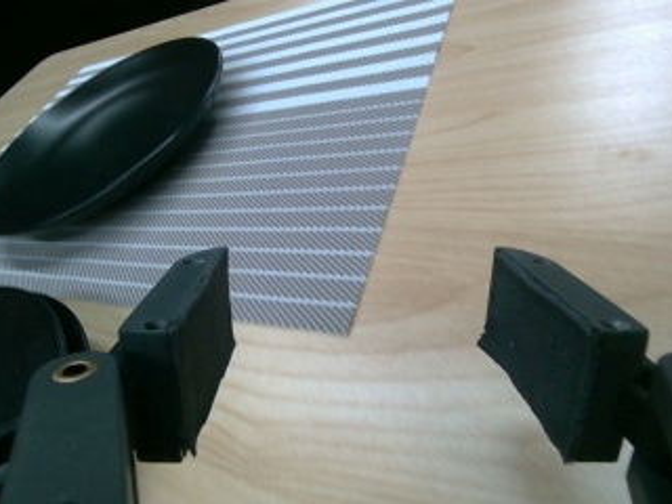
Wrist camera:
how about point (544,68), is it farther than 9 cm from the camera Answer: Yes.
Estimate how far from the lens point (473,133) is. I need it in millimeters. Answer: I'd estimate 215 mm.
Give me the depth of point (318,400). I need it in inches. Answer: Approximately 6.3 in.
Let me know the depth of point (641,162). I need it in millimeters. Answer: About 172 mm from the camera.
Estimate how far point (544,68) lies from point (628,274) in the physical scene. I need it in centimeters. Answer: Estimated: 12.3 cm.
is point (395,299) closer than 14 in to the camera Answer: Yes.
